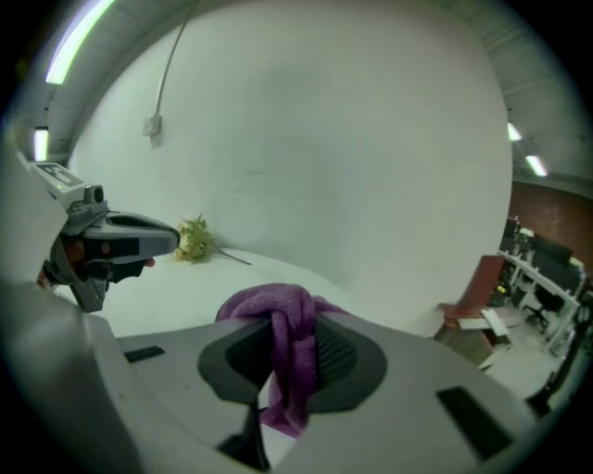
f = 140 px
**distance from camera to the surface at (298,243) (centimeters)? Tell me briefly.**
In camera coordinates, the surface at (298,243) has a depth of 47.2 cm.

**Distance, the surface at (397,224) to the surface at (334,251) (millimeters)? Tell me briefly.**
Straight-line distance, the surface at (397,224) to the surface at (334,251): 247 mm.

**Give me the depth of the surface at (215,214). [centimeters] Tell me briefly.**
In camera coordinates, the surface at (215,214) has a depth of 46.4 cm.

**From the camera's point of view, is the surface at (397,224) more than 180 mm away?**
yes

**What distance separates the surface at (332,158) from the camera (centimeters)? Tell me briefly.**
The estimated depth of the surface at (332,158) from the camera is 37.8 cm.

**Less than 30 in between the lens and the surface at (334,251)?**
yes

